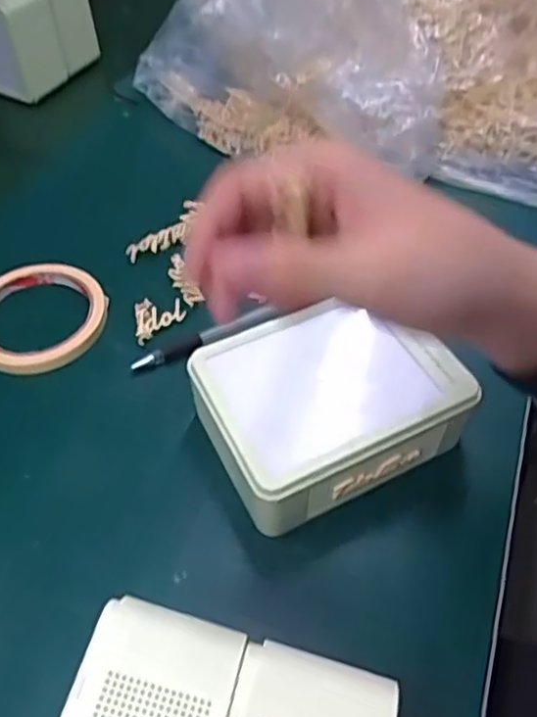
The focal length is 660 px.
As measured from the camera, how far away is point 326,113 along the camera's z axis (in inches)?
20.93

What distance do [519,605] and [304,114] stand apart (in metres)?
0.455

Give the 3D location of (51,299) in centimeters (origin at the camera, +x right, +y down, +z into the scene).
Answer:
(-16.2, -4.5, 48.4)

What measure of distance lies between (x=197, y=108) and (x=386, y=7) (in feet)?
0.645

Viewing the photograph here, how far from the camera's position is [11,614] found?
0.344 meters

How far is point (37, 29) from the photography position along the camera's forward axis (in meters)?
0.628

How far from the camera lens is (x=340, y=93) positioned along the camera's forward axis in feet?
1.696

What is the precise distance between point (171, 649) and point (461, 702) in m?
0.223

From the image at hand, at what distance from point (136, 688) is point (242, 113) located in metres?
0.501

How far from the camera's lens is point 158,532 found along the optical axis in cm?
37.0

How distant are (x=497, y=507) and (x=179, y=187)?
0.367 m

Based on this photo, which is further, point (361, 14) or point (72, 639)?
point (361, 14)

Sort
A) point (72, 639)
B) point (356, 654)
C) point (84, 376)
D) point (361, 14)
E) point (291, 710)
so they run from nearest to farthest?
point (291, 710) < point (72, 639) < point (356, 654) < point (84, 376) < point (361, 14)

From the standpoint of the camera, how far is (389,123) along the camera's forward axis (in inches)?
20.13

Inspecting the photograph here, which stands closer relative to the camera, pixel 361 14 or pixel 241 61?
pixel 361 14

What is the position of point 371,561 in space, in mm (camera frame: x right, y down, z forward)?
(59, 115, 385)

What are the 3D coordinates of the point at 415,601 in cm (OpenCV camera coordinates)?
(8.5, 14.0, 39.1)

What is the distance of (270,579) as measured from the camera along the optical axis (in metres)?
0.361

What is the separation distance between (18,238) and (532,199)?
439mm

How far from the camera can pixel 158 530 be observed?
37.0 cm

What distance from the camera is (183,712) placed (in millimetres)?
228

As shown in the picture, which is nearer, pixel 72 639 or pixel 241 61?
pixel 72 639

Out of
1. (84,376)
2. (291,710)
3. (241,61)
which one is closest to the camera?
(291,710)
